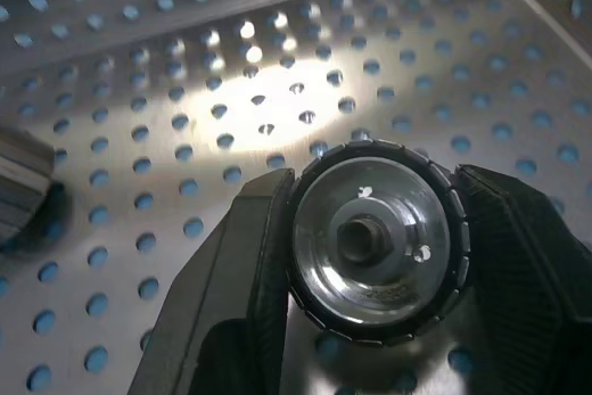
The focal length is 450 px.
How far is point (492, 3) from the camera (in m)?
0.189
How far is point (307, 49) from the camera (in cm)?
18.4
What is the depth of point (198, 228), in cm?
14.2
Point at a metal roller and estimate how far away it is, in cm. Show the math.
Location: (6, 163)
Endpoints: (8, 128), (8, 239)
Size in the image = 239 - 128 = 111 px
Actual size ≈ 3.5 cm
Depth = focal length × actual size / size in the image = 450 × 3.5 / 111 = 14.2 cm
